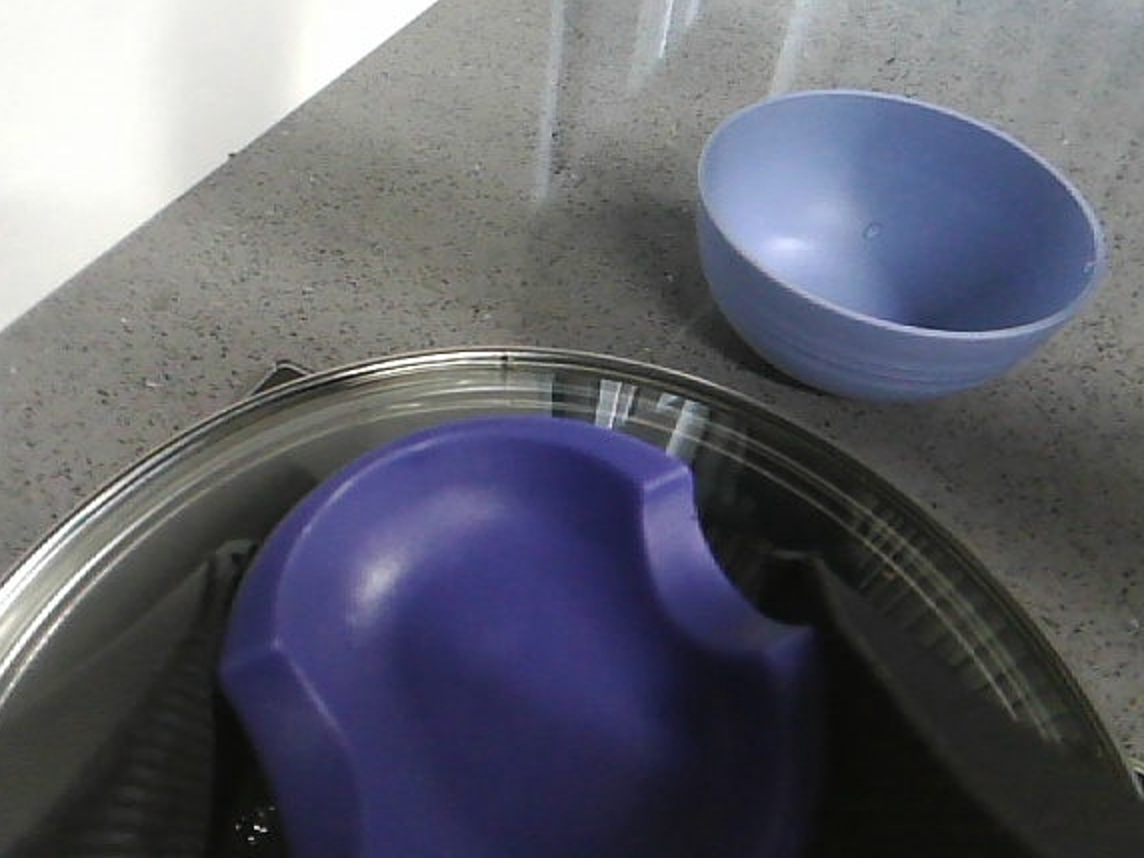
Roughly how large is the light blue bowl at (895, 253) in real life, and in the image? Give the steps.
Physical span ≈ 15.4 cm
Opposite edges: (701, 245), (1105, 245)
Span in pixels = 1105 - 701 = 404 px
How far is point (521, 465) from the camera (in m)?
0.107
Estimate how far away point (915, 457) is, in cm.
37.5
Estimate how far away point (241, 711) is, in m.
0.089
